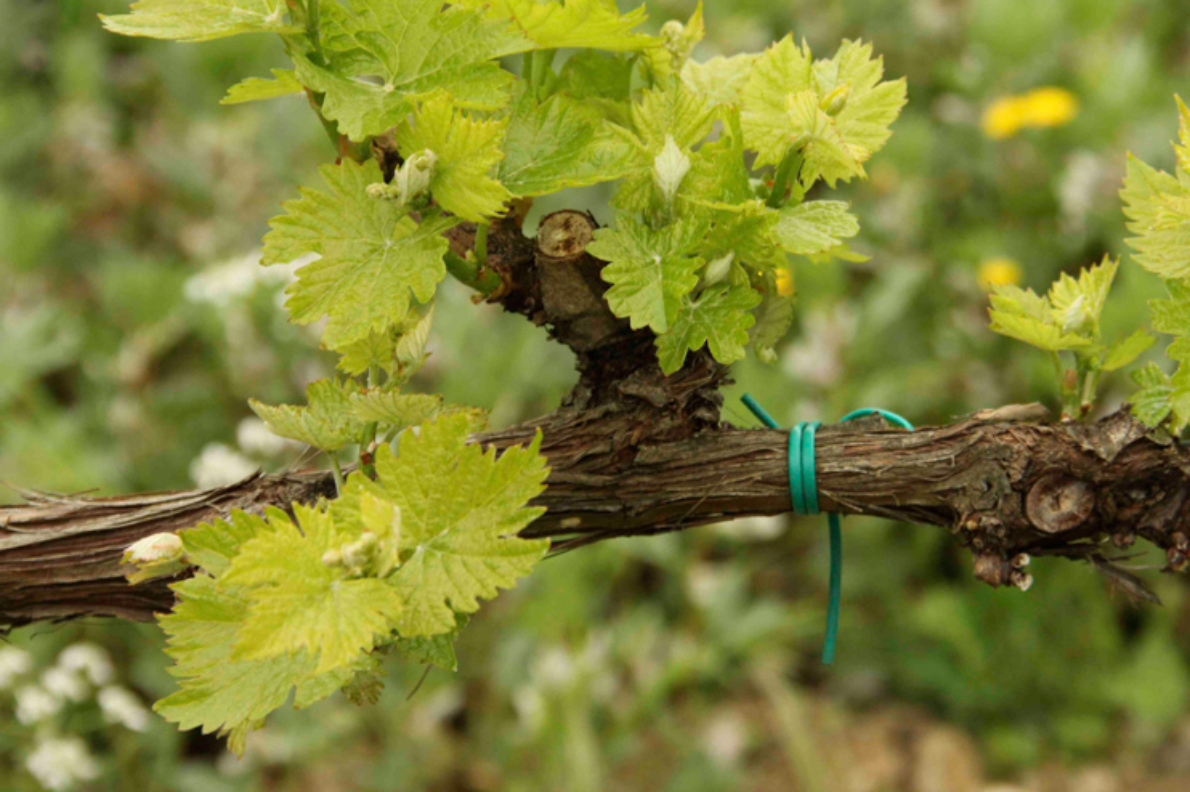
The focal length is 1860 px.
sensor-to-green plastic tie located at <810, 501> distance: 52.1 cm
